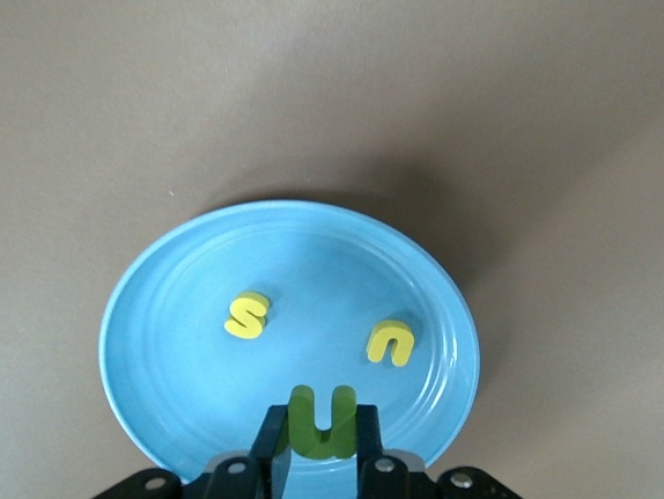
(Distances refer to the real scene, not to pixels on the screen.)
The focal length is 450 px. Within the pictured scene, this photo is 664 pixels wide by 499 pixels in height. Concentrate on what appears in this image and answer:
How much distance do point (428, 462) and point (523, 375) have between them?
77 mm

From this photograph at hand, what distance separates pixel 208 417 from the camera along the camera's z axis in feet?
0.863

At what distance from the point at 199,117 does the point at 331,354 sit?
5.50 inches

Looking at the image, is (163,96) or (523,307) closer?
(163,96)

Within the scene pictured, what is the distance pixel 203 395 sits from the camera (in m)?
0.259

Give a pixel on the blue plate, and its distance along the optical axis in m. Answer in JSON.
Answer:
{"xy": [174, 349], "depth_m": 0.248}

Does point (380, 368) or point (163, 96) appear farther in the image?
point (380, 368)

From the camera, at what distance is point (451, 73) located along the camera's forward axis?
7.98 inches

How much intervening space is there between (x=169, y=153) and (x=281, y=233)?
0.065 m

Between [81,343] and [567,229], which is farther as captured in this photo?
[81,343]

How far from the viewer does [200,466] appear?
264 millimetres

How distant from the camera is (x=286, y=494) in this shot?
27.3 cm

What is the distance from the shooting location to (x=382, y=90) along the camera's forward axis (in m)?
0.206

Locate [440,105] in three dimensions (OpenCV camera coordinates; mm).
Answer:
(50, -67, 208)

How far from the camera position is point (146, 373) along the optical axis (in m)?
0.249

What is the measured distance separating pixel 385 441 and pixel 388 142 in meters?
0.173

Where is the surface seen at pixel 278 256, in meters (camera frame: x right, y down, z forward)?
(-0.027, 0.004, 0.227)

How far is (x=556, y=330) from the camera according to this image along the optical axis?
9.88 inches
